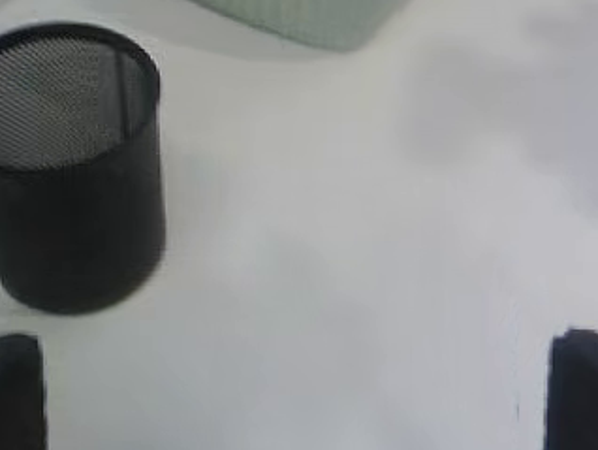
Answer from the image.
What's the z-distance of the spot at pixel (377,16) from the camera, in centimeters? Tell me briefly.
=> Around 49.9 centimetres.
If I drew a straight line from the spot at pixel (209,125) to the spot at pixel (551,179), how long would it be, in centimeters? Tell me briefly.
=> I get 17.8 centimetres.
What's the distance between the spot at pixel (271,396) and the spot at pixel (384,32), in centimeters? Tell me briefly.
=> Around 23.7 centimetres, point to point.
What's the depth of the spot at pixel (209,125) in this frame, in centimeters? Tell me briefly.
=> Maybe 48.0 centimetres.
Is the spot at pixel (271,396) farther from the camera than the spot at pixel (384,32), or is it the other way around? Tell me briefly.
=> Farther: the spot at pixel (384,32)
